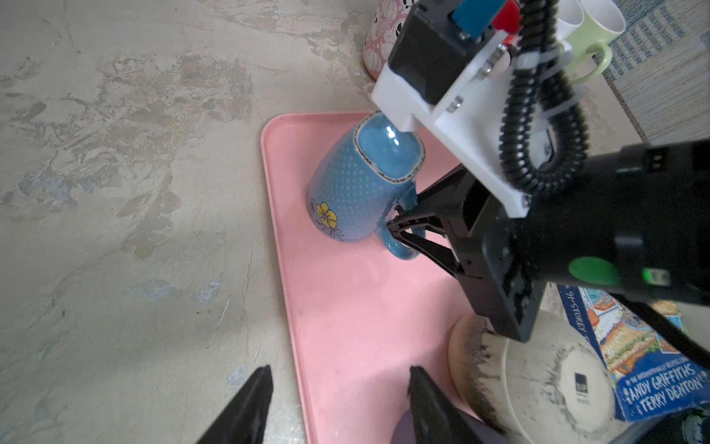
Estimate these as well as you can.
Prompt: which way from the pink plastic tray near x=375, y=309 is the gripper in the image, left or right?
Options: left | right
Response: left

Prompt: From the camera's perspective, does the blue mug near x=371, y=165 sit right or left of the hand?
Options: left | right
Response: right

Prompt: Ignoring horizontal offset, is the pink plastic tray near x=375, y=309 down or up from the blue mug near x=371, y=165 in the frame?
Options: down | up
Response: down

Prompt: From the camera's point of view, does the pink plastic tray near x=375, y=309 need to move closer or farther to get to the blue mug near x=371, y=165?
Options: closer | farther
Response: closer

